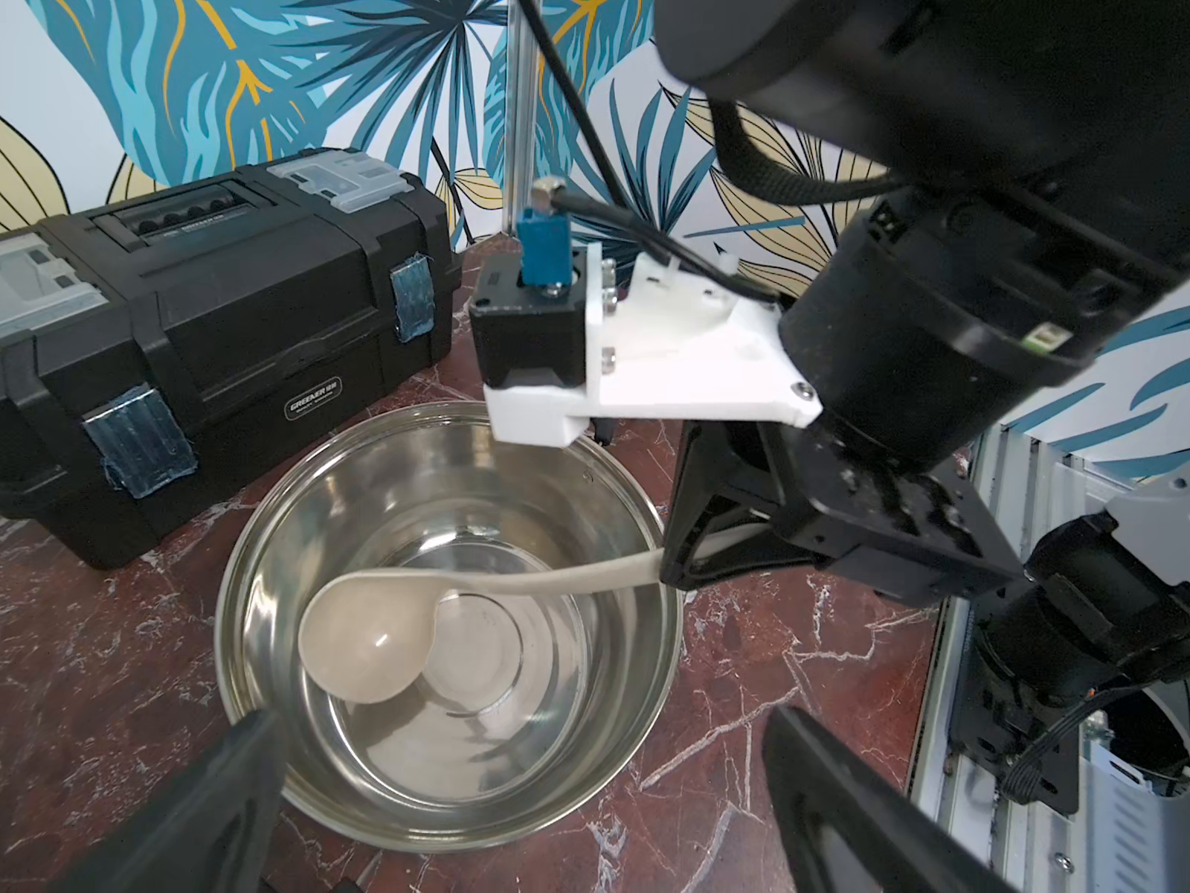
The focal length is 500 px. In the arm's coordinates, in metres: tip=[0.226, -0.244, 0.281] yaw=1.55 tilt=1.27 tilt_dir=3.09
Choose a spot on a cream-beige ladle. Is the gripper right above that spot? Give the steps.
Cream-beige ladle: at (365, 644)
Going straight down, the gripper lands: below the picture
Gap right in the picture ≈ -0.081 m
Gap up in the picture ≈ 0.112 m
Picture right, in the arm's axes = (cos(yaw), sin(yaw)) = (cos(1.55), sin(1.55)) = (0.021, 1.000)
Picture up, in the arm's axes = (-sin(yaw), cos(yaw)) = (-1.000, 0.021)
Move = gap right × picture right + gap up × picture up = -0.081 × (0.021, 1.000) + 0.112 × (-1.000, 0.021) = (-0.114, -0.079) m
Goal = tip + move = (0.226, -0.244) + (-0.114, -0.079) = (0.112, -0.323) m
Length of the move = √((-0.114)² + (-0.079)²) = 0.139 m
Lined up (within 0.02 m)? 0.139 ≥ 0.02, so no
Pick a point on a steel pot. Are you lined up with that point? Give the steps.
Steel pot: at (266, 541)
Going straight down, the gripper lands: below the picture
Gap right in the picture ≈ -0.140 m
Gap up in the picture ≈ 0.146 m
Picture right, in the arm's axes = (cos(yaw), sin(yaw)) = (cos(1.55), sin(1.55)) = (0.021, 1.000)
Picture up, in the arm's axes = (-sin(yaw), cos(yaw)) = (-1.000, 0.021)
Move = gap right × picture right + gap up × picture up = -0.140 × (0.021, 1.000) + 0.146 × (-1.000, 0.021) = (-0.149, -0.137) m
Goal = tip + move = (0.226, -0.244) + (-0.149, -0.137) = (0.077, -0.381) m
Length of the move = √((-0.149)² + (-0.137)²) = 0.202 m
Lined up (within 0.02 m)? 0.202 ≥ 0.02, so no
